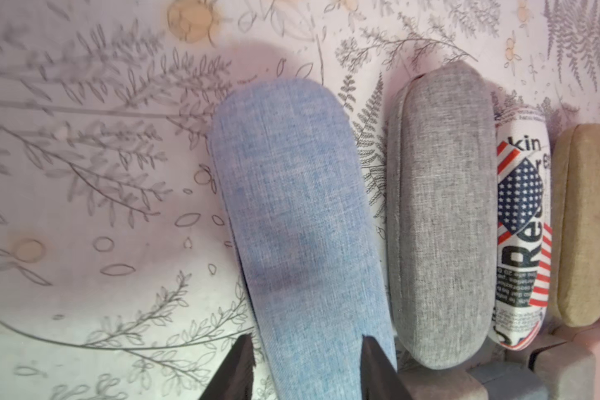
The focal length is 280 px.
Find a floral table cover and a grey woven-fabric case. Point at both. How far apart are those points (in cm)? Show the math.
Floral table cover: pixel (97, 35), depth ~ 10.9 cm
Grey woven-fabric case: pixel (441, 126), depth ~ 14.8 cm
Offset across the image ~ 15.5 cm
Depth offset = 14.8 - 10.9 = 3.9 cm
Total distance = sqrt(offset across the image**2 + depth offset**2) = sqrt(15.5**2 + 3.9**2) = 16.0 cm
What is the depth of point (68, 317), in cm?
10.8
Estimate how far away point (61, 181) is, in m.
0.106
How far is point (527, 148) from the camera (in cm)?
17.4
